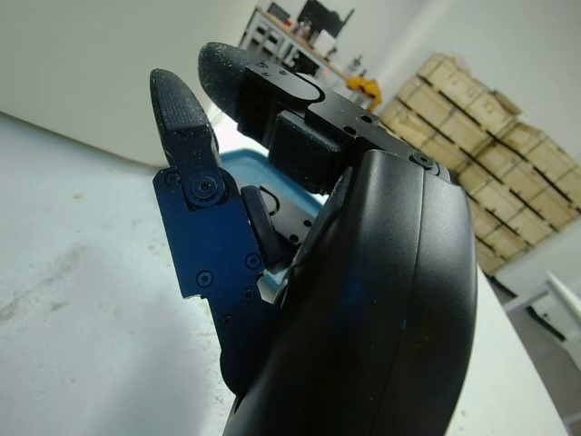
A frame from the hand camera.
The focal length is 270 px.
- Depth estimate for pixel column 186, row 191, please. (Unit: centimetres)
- It's about 7.5 cm away.
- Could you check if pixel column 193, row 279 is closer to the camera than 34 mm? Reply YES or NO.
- NO
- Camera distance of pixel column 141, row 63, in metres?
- Roughly 0.200 m.
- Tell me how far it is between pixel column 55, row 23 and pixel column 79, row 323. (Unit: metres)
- My estimate is 0.191 m.
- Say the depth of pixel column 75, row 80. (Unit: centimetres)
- It's 19.8 cm away.
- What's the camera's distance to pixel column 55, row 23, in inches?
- Its depth is about 6.8 in.
